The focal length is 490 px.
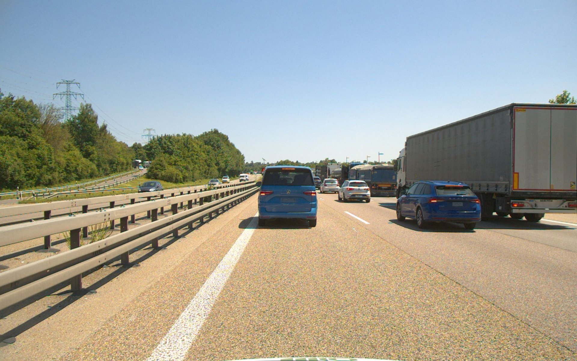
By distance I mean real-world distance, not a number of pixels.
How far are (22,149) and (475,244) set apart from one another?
77390 millimetres

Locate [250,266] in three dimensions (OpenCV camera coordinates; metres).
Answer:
(-0.75, 1.48, 8.44)

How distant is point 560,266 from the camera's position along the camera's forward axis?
28.7ft

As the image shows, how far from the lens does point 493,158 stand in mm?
17624

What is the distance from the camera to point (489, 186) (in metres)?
17.9

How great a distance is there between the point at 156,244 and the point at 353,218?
10179mm

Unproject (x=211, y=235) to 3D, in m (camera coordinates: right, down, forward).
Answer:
(-2.22, 1.49, 13.14)

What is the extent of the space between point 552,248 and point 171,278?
344 inches

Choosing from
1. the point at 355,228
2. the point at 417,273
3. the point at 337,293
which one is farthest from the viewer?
the point at 355,228

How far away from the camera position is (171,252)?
1015 centimetres

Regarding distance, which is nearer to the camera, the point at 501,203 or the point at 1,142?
the point at 501,203

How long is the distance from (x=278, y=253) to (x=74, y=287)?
448cm

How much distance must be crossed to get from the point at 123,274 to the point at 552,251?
29.1ft

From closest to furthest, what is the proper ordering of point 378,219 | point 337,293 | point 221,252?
point 337,293
point 221,252
point 378,219

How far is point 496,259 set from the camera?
9.54 m

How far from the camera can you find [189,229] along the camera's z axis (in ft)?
47.2

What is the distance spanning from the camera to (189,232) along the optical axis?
13977mm

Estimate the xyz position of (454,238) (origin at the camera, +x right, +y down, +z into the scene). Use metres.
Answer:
(4.26, 1.54, 12.82)

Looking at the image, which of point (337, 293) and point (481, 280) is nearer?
point (337, 293)

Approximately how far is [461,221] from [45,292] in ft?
39.2

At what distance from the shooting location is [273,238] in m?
12.7

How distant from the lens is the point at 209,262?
895 centimetres

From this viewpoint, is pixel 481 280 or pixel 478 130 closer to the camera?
pixel 481 280
